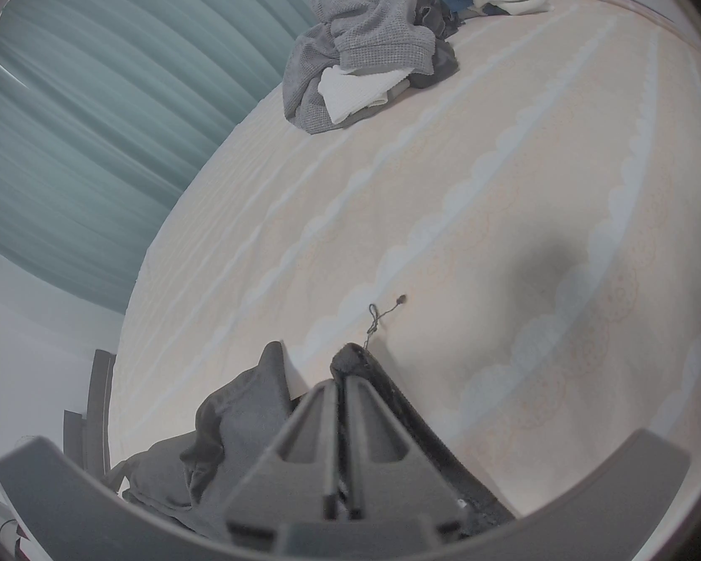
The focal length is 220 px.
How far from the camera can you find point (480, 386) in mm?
80

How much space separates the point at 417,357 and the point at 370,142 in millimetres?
178

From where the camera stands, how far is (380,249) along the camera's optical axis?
0.129 m

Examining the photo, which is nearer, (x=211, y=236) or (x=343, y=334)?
(x=343, y=334)

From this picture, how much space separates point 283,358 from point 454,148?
0.601 ft

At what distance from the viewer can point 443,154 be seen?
130 mm

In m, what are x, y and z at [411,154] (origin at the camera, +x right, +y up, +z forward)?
(0.047, 0.093, 0.145)

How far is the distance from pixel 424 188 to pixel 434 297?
0.233 ft

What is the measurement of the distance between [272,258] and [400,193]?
0.393ft

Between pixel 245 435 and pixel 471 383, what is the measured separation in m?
0.133

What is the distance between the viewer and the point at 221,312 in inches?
7.89

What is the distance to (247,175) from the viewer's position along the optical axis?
32.8 centimetres

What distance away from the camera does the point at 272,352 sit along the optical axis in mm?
136

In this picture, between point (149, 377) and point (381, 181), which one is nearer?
point (381, 181)

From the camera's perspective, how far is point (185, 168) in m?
1.036

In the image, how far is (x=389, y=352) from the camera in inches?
4.13

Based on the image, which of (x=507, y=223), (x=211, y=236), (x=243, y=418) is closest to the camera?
(x=507, y=223)

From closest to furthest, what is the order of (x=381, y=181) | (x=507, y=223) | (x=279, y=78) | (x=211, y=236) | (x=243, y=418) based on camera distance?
(x=507, y=223) → (x=243, y=418) → (x=381, y=181) → (x=211, y=236) → (x=279, y=78)

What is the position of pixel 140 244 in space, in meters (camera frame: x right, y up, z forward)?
(-1.618, 0.257, 1.216)

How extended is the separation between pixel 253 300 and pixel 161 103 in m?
1.473

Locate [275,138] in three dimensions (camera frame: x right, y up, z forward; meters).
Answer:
(-0.133, 0.256, 0.331)

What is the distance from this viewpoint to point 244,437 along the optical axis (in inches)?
4.43

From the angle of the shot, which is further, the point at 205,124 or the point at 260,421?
the point at 205,124
